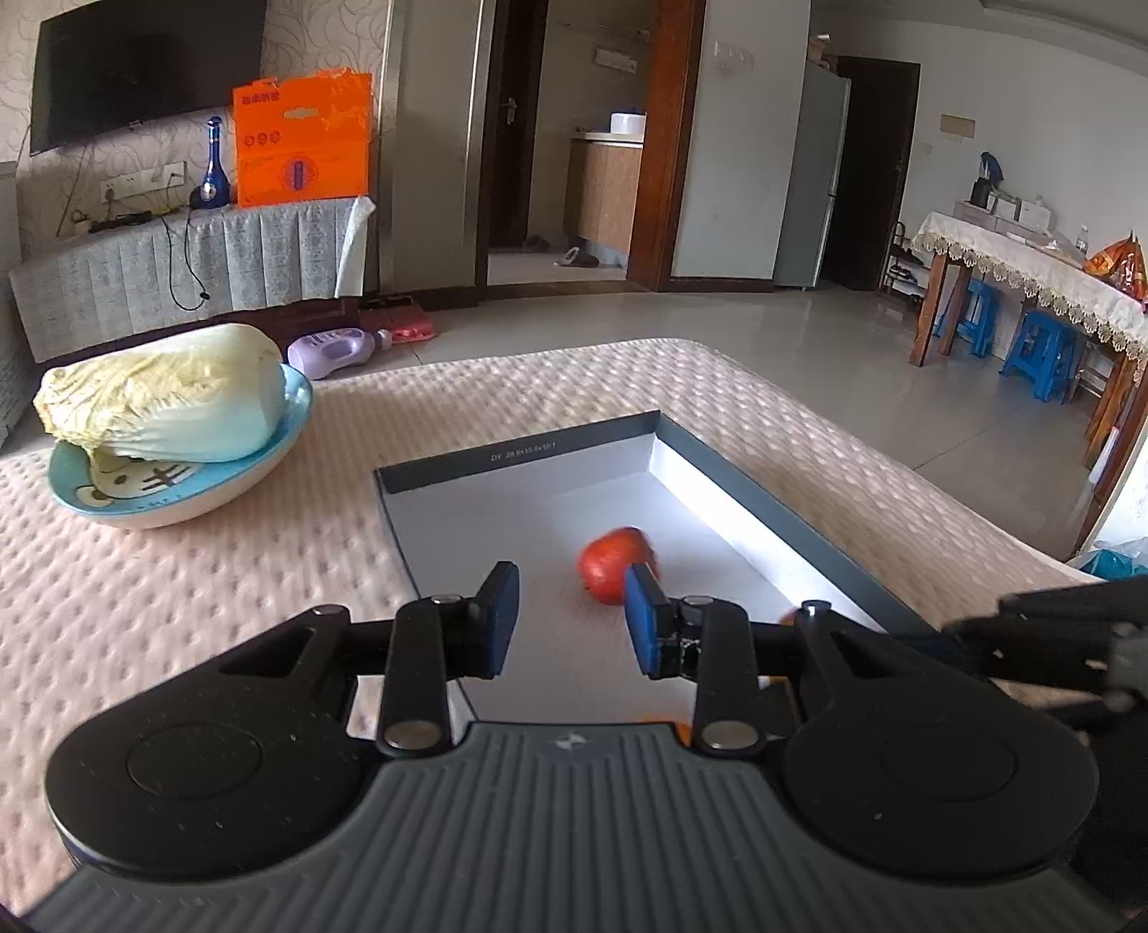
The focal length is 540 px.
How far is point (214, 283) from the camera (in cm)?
125.5
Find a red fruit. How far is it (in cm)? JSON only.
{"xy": [603, 562], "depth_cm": 23.1}
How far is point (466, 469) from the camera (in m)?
0.269
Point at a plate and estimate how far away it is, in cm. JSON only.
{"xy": [141, 494], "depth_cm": 25.4}
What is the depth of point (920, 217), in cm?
323.2
